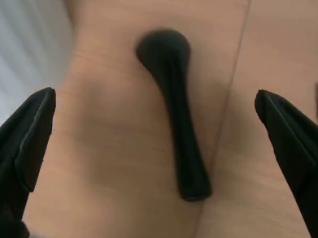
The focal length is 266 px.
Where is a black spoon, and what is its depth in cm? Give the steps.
Pixel: (173, 112)
Edge pixels: (156, 30), (208, 197)
Apparent size = sqrt((208 - 156)^2 + (197 - 30)^2) = 175 px
Real size ≈ 13.3 cm
Depth = focal length * real size / apparent size = 266 * 13.3 / 175 = 20.2 cm
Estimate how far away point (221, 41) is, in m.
0.240
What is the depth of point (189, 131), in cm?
18.9
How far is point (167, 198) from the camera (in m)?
0.174
